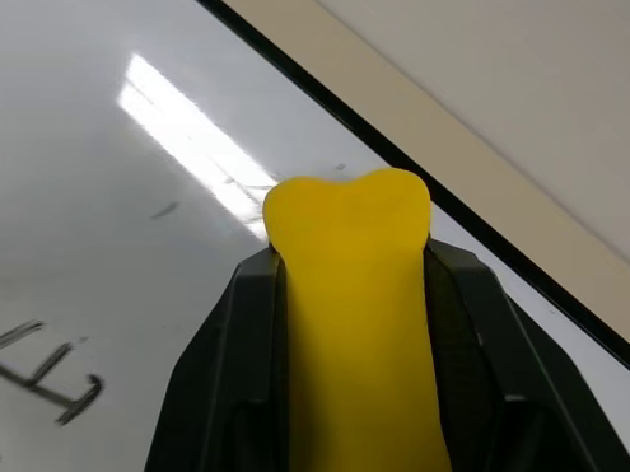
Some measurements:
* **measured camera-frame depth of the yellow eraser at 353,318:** 89 mm
